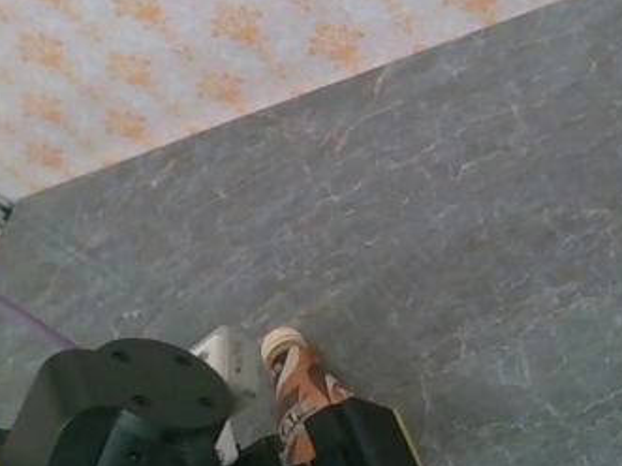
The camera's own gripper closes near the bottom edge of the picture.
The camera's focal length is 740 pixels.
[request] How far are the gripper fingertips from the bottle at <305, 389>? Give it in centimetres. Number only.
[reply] 39.1
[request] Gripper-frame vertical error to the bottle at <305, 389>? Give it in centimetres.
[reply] down: 25.9
